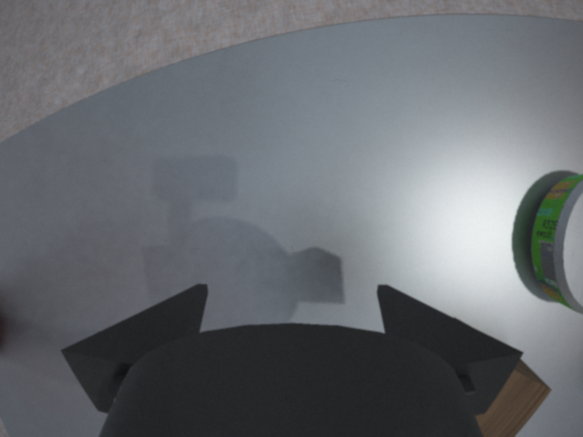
[INFO] the surface at (467, 175)–the surface at (197, 259) distance: 17.6 centimeters
[INFO] distance from camera to the surface at (399, 210): 18.4 centimeters
[INFO] the surface at (197, 259) depth value: 20.8 centimeters
[INFO] the surface at (367, 269) camera distance: 18.8 centimeters
